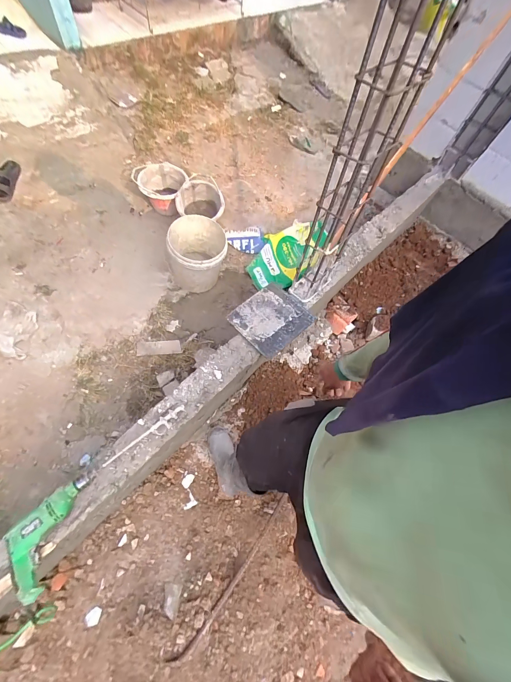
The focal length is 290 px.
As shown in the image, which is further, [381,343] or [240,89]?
[240,89]

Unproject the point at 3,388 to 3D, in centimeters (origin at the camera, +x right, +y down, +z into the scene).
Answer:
(-108.9, 20.4, 123.0)

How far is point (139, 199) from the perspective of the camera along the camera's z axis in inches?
66.82

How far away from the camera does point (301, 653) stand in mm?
959

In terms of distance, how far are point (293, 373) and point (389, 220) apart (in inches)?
40.94

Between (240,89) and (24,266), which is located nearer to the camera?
(24,266)

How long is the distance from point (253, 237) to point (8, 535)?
65.63 inches

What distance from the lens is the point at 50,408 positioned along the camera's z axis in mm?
1273

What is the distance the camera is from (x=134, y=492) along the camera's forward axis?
105.0cm

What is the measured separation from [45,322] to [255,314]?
1018mm

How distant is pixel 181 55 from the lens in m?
1.758

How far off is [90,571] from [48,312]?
3.590ft

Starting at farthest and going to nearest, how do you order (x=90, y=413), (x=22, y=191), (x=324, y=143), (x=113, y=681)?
(x=324, y=143)
(x=22, y=191)
(x=90, y=413)
(x=113, y=681)

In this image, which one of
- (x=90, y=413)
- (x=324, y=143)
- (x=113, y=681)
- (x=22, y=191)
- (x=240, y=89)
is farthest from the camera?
(x=324, y=143)

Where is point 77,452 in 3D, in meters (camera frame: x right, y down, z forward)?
(-0.777, 0.485, 1.246)

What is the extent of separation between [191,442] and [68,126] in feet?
6.051

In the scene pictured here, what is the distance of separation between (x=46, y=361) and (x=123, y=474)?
0.770 m

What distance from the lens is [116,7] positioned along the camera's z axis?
150.7 cm

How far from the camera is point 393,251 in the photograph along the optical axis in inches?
75.16

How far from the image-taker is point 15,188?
4.982 ft

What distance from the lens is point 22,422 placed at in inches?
48.15

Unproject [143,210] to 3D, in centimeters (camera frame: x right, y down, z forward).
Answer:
(-67.2, -78.1, 170.9)
